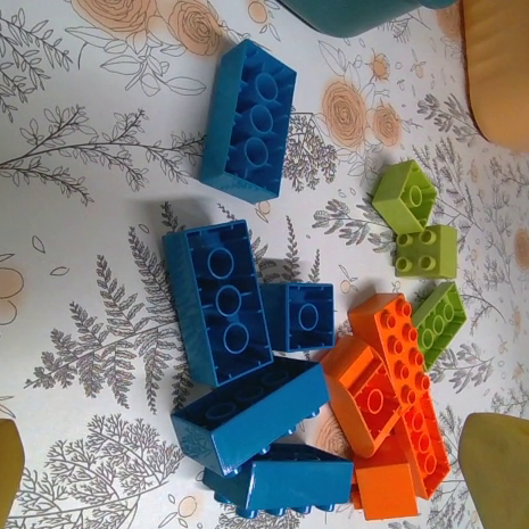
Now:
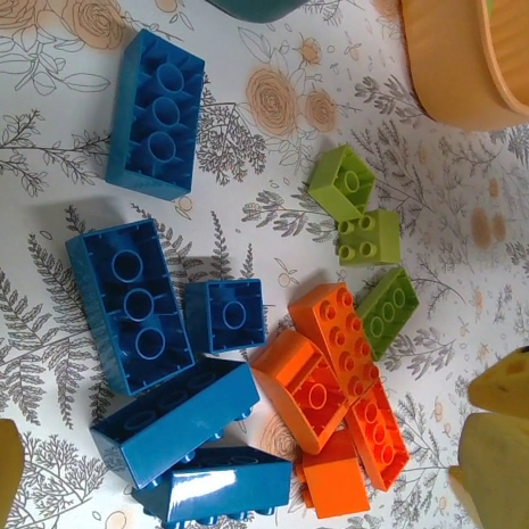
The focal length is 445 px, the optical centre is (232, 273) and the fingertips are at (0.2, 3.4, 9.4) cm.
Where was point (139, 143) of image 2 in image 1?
[235, 147]
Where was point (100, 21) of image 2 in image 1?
[201, 28]
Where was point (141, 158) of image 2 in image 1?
[236, 161]
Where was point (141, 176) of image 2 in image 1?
[236, 179]
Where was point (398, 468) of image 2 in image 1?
[439, 478]
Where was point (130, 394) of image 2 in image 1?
[217, 385]
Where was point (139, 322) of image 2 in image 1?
[227, 317]
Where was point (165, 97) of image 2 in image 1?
[261, 105]
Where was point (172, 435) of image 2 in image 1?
[253, 427]
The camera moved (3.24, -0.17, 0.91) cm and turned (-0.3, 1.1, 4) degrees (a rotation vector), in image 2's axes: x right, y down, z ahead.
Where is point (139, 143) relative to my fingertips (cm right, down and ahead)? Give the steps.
Match in image 1: (235, 147)
Lens distortion: small
With the camera's turn undone = (235, 147) rotated by (0.3, -1.1, -4) degrees = (218, 145)
Shift in x = 218 - 139 = 79 px
Pixels from centre = 218 - 232 = -14 px
Depth = (focal length * move right - pixels from centre * move ahead) / shift = (445 * 3.24 - (-14) * 0.91) / 79 = (1441.8 - (-12.74)) / 79 = 1454.54 / 79 = 18.4 cm
Right of the camera = (x - centre x) * depth / focal length = (139 - 232) * 18.4 / 445 = -3.8 cm
Down from the camera = (y - centre y) * depth / focal length = (143 - 273) * 18.4 / 445 = -5.4 cm
Offset = (right, down, depth) - fingertips = (-3.8, -5.4, 18.4) - (0.2, 3.4, 9.4) = (-4.0, -8.8, 9.0) cm
Between the fingers? no
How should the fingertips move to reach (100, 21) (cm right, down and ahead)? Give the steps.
Match in image 1: (201, 28)
Lens distortion: small
With the camera's turn undone = (201, 28) rotated by (0.3, -1.1, -4) degrees = (175, 28)
Shift in x = 175 - 100 = 75 px
Pixels from centre = 175 - 232 = -57 px
Depth = (focal length * move right - pixels from centre * move ahead) / shift = (445 * 3.24 - (-57) * 0.91) / 75 = (1441.8 - (-51.87)) / 75 = 1493.67 / 75 = 19.9 cm
Right of the camera: about -6.0 cm
Down from the camera: about -11.4 cm
Offset = (right, down, depth) - fingertips = (-6.0, -11.4, 19.9) - (0.2, 3.4, 9.4) = (-6.2, -14.8, 10.5) cm
Between the fingers? no
